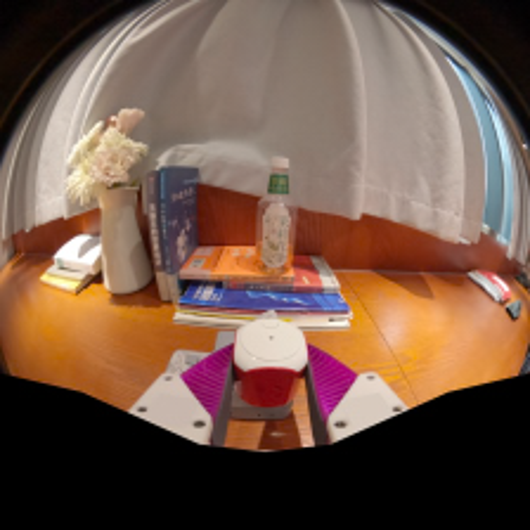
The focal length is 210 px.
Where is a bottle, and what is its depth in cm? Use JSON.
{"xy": [278, 211], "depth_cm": 31.8}
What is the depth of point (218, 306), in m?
0.321
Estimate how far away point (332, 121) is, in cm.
29.4
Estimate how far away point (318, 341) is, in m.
0.291
